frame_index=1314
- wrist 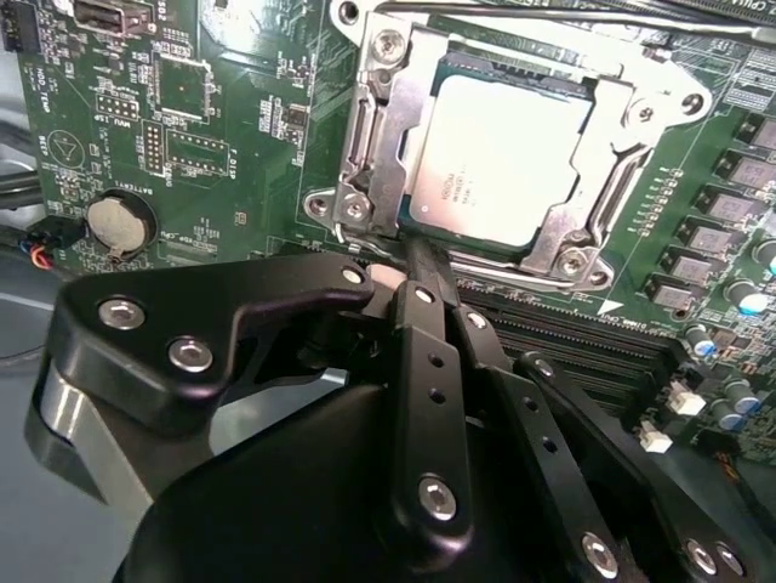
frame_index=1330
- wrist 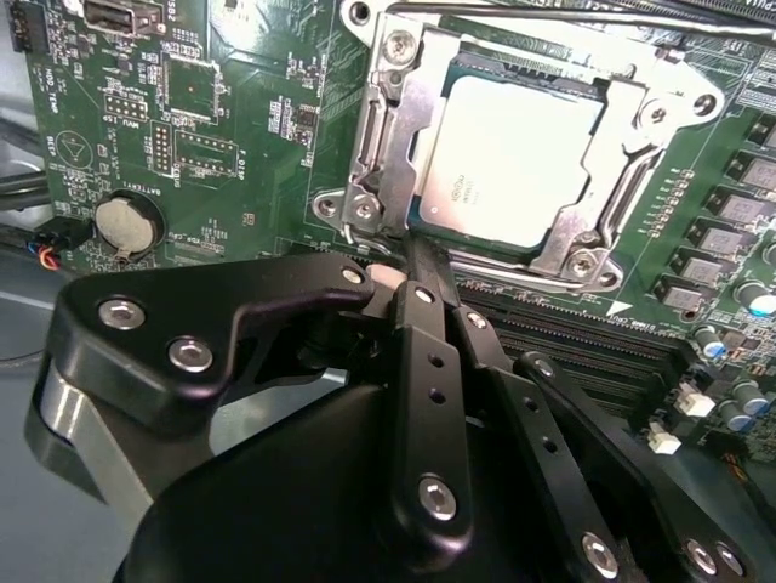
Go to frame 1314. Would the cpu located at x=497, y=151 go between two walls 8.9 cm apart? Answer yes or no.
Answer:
Yes.
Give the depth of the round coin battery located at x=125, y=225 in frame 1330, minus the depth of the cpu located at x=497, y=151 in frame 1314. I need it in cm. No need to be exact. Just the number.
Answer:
3
